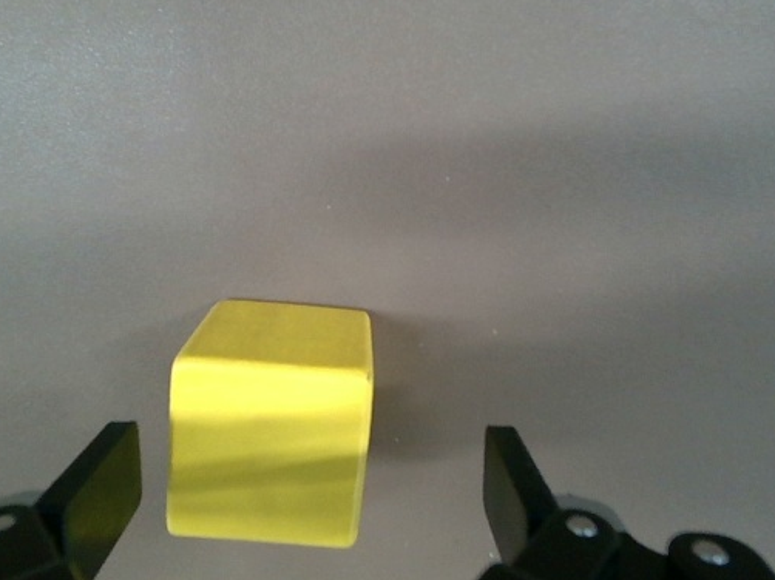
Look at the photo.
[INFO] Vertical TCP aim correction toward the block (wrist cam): up
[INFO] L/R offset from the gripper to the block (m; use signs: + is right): -0.01
